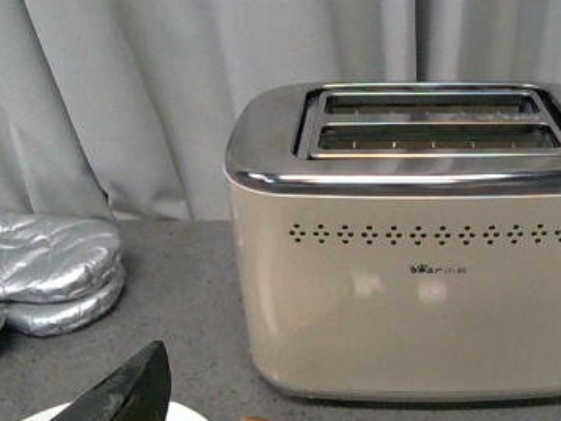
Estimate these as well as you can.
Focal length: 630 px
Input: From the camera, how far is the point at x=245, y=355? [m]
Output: 0.481
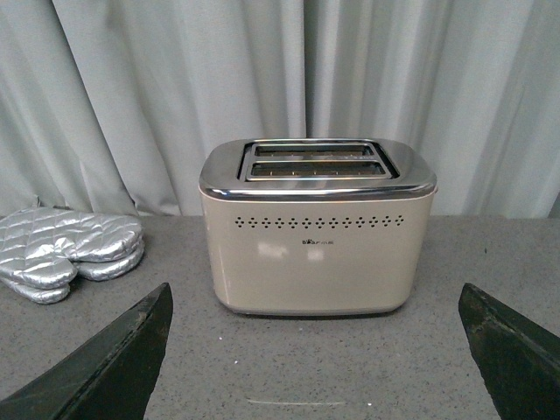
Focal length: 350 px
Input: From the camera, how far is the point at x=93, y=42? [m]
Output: 0.473
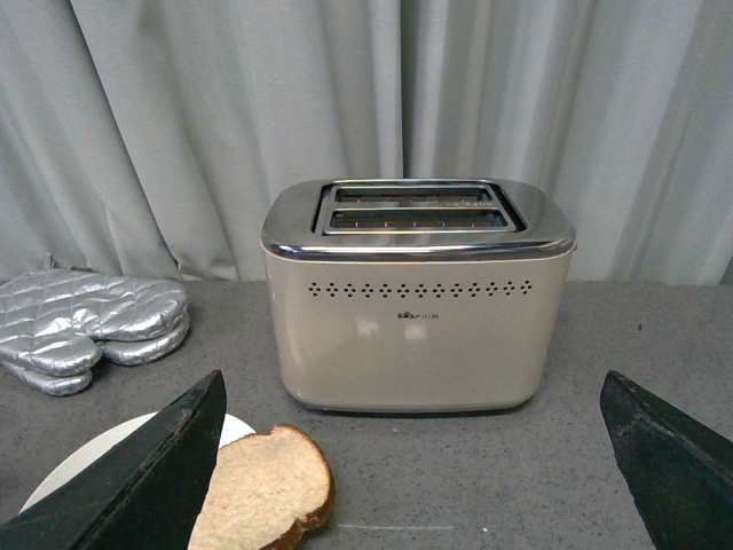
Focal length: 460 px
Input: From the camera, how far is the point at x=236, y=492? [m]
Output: 0.333
